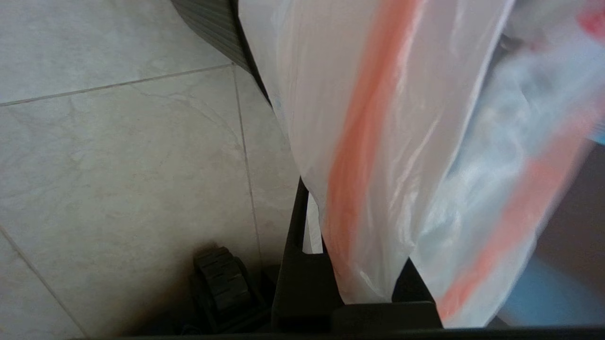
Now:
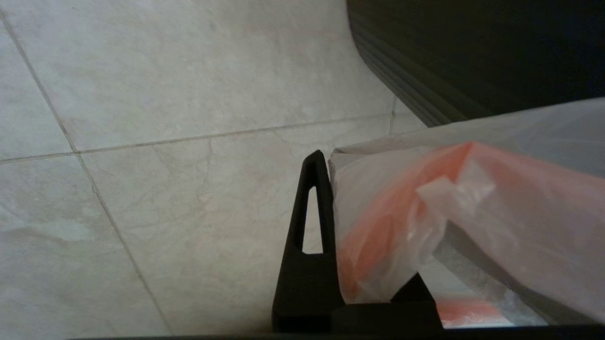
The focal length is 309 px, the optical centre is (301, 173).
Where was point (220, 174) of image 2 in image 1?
[87, 130]
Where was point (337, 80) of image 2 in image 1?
[177, 36]
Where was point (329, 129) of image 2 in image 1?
[182, 80]
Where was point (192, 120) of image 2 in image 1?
[46, 78]
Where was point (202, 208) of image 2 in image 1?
[76, 168]
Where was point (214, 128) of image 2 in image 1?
[71, 85]
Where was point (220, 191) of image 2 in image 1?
[92, 148]
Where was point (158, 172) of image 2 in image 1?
[19, 134]
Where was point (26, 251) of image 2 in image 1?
out of view
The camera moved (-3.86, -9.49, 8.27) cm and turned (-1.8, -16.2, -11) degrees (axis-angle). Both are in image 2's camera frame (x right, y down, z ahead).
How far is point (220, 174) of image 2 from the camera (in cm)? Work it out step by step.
Match in image 1: (87, 130)
Lens distortion: small
With the camera's turn undone = (87, 130) rotated by (1.8, 16.2, 11) degrees = (207, 99)
Parallax in y = 99 - 174 = -75 px
Pixels from centre = 99 - 173 = -74 px
Depth = (focal length * move down - pixels from centre * move ahead) / parallax = (309 * (-9.49) - (-74) * 8.27) / (-75) = (-2932.41 - (-611.98)) / (-75) = -2320.43 / (-75) = 30.9 cm
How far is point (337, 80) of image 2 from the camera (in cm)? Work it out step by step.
Match in image 1: (177, 36)
Lens distortion: small
With the camera's turn undone = (177, 36) rotated by (1.8, 16.2, 11) degrees = (296, 20)
Parallax in y = 20 - 80 = -60 px
Pixels from centre = 20 - 173 = -153 px
Depth = (focal length * move down - pixels from centre * move ahead) / parallax = (309 * (-9.49) - (-153) * 8.27) / (-60) = (-2932.41 - (-1265.31)) / (-60) = -1667.1 / (-60) = 27.8 cm
